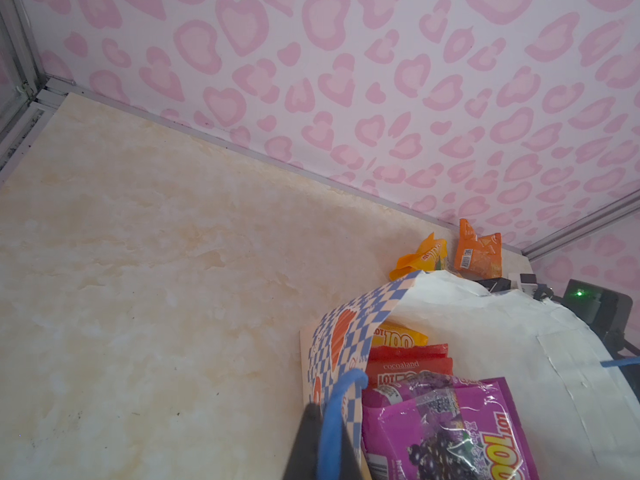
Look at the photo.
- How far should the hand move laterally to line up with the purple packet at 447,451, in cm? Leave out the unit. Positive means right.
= +12.3
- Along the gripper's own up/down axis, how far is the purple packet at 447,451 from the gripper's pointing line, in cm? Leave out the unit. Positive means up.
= -19.2
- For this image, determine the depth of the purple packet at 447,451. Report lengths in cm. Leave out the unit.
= 27.5
